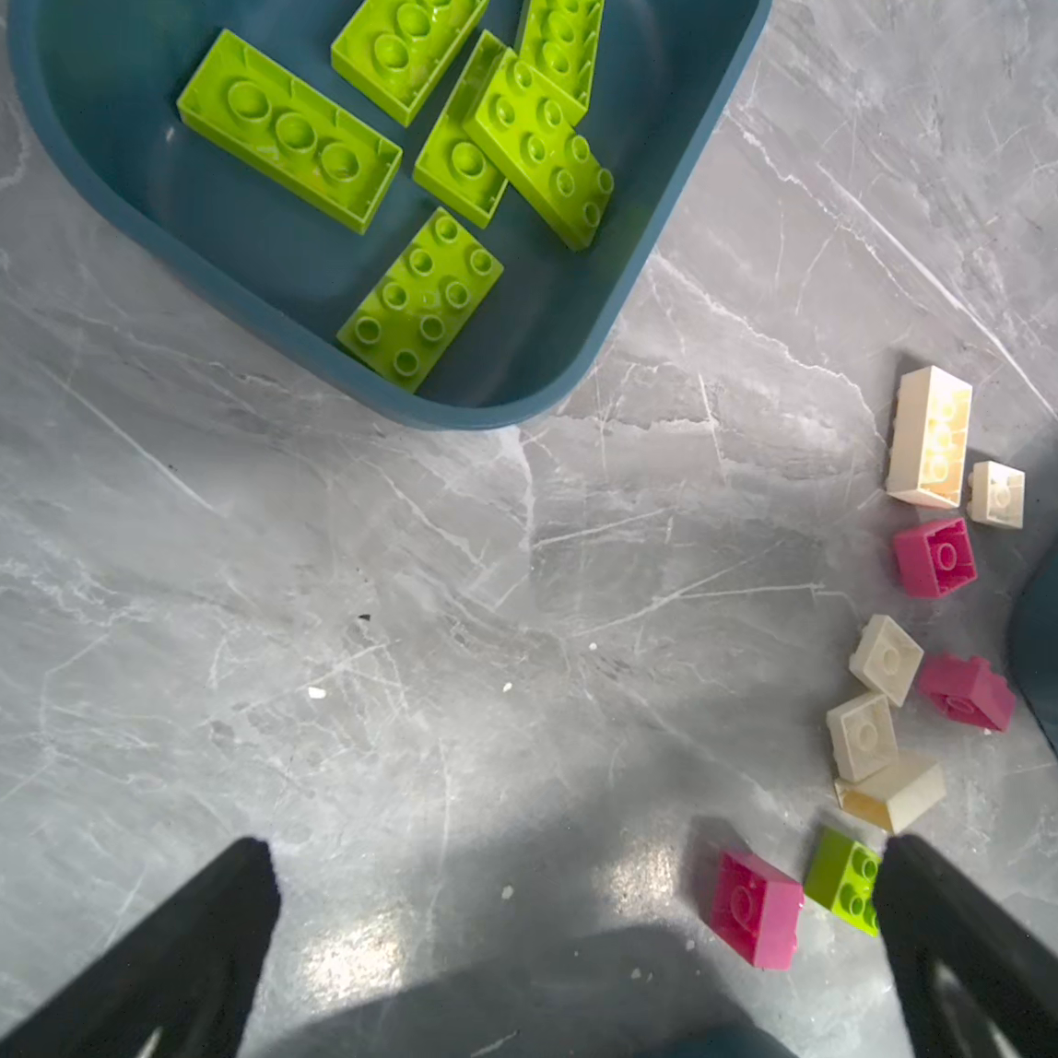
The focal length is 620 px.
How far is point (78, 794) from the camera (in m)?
0.190
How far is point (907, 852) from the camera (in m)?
0.087
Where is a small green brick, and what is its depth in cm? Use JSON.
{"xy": [845, 879], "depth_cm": 28.2}
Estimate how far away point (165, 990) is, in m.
0.069
